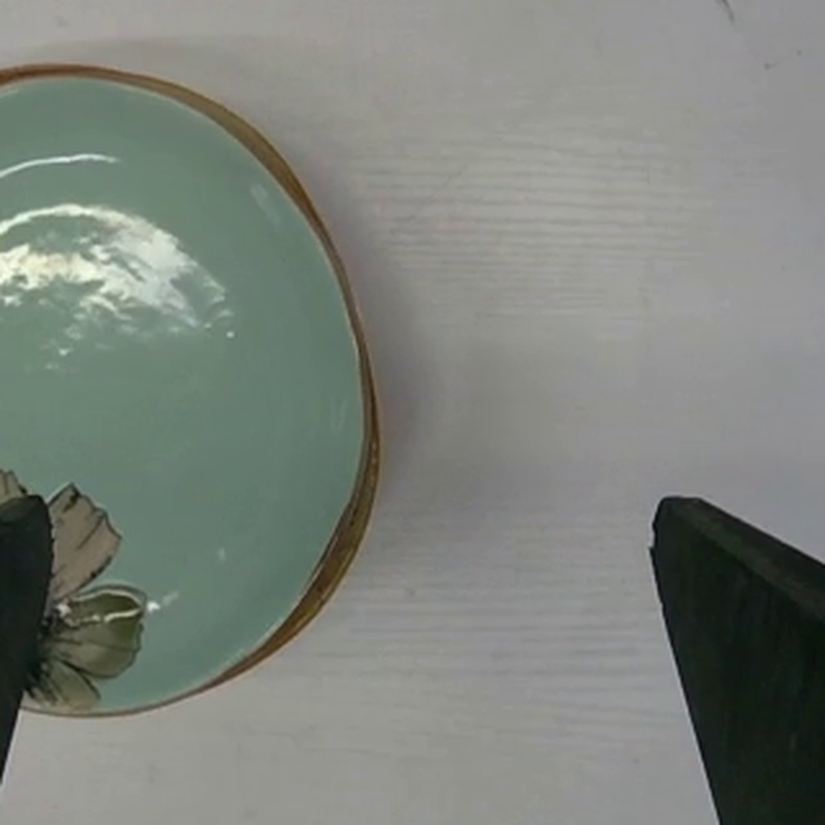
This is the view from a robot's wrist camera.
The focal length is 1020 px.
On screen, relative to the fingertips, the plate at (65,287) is higher.
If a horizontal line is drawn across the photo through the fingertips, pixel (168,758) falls below it.
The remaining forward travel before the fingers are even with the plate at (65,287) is 14.7 cm.
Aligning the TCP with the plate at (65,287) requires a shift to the left.
